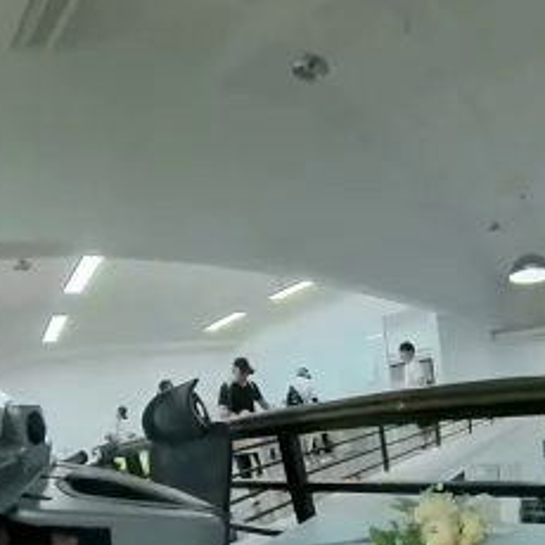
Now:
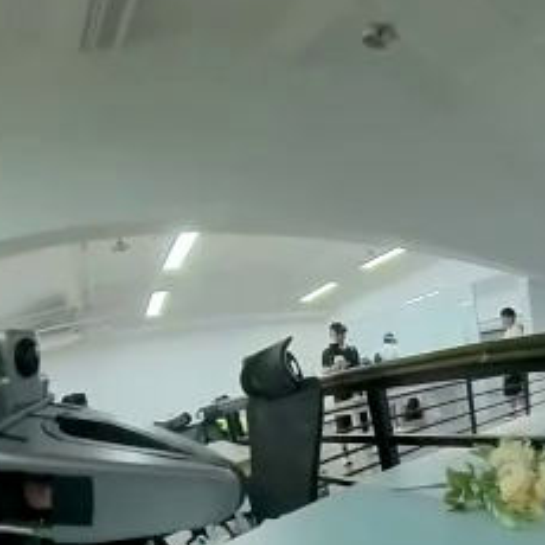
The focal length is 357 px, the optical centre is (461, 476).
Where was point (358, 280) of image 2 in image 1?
[267, 311]
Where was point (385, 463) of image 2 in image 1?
[300, 512]
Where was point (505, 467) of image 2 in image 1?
[430, 525]
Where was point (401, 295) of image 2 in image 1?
[309, 326]
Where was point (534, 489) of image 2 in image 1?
[459, 544]
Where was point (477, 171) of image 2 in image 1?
[391, 209]
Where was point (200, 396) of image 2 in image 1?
[96, 433]
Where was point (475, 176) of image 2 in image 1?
[389, 213]
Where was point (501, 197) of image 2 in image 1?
[413, 235]
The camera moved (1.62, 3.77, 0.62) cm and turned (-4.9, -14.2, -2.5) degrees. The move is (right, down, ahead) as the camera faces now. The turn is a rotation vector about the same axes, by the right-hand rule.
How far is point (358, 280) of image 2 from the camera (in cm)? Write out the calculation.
Same point in image 1: (267, 311)
Lens distortion: too large to triangulate
Depth by eye ~ 541.3 cm
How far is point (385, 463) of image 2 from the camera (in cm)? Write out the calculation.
Same point in image 1: (300, 512)
Lens distortion: too large to triangulate
Depth by eye ~ 113.8 cm
